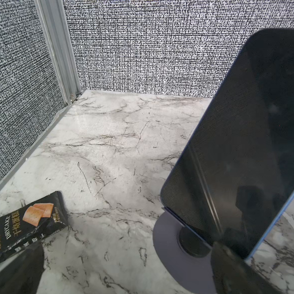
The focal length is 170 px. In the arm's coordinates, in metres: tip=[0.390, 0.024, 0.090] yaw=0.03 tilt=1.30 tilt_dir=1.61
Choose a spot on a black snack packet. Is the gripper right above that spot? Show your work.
Black snack packet: at (29, 227)
Spot straight below the gripper: (127, 286)
Gap right in the image ≈ -0.100 m
Gap up in the image ≈ 0.044 m
Image right, in the arm's axes = (cos(yaw), sin(yaw)) = (cos(0.03), sin(0.03)) = (1.000, 0.030)
Image up, in the arm's axes = (-sin(yaw), cos(yaw)) = (-0.030, 1.000)
Move = gap right × image right + gap up × image up = -0.100 × (1.000, 0.030) + 0.044 × (-0.030, 1.000) = (-0.101, 0.041) m
Target = tip + move = (0.390, 0.024) + (-0.101, 0.041) = (0.289, 0.065) m
Length of the move = √((-0.101)² + 0.041²) = 0.109 m
Lined up (within 0.02 m)? 0.109 ≥ 0.02, so no
